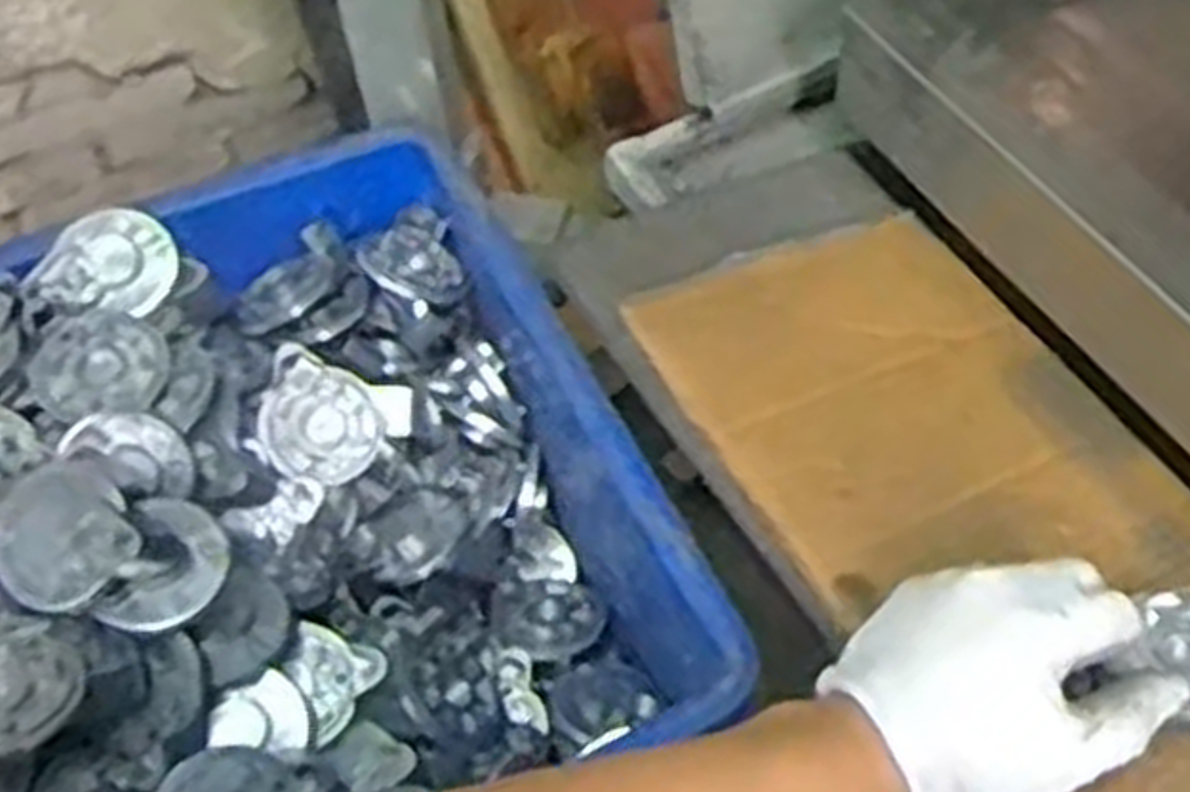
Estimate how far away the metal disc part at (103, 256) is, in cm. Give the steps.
Endpoints: (27, 274), (181, 273)
Physical size ≈ 8.1 cm
Size in the image = √((181 − 27)² + (274 − 273)²) = 154 px
Focal length ≈ 1460 px
Distance = focal length × physical size / size in the image = 1460 × 8.1 / 154 = 76.8 cm
